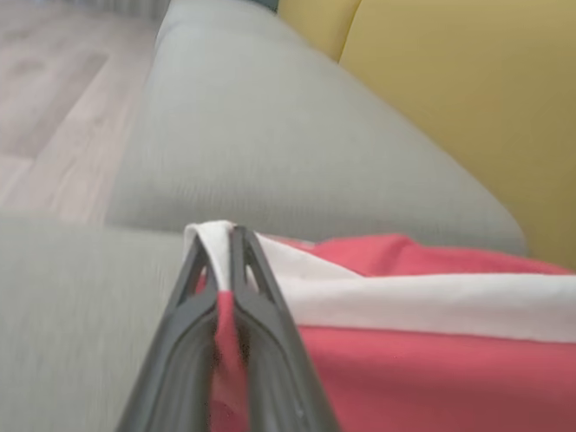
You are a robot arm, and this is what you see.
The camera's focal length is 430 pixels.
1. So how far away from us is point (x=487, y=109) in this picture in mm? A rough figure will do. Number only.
794
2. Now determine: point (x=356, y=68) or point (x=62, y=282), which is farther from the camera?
point (x=356, y=68)
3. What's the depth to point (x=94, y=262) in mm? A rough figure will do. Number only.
269
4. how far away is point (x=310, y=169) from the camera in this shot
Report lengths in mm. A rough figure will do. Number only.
540
